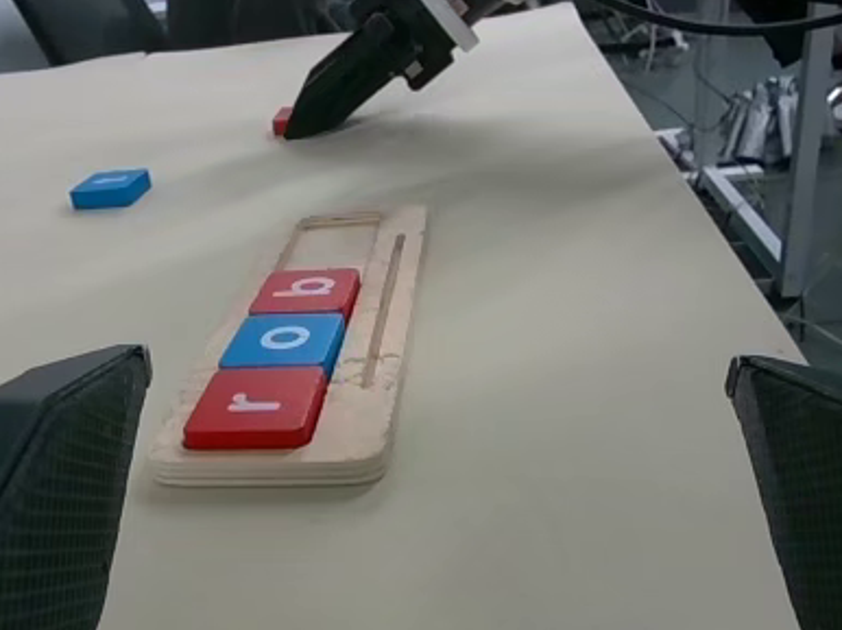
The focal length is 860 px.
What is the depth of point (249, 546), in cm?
21.1
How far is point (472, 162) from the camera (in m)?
0.460
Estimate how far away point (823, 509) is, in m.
0.081
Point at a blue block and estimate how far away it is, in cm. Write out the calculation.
Location: (110, 190)
Edges: (70, 192), (148, 186)
Size in the image = sqrt((148 - 70)^2 + (192 - 186)^2) = 78 px
Physical size: about 4.0 cm
Distance = focal length * physical size / size in the image = 860 * 4.0 / 78 = 44.1 cm
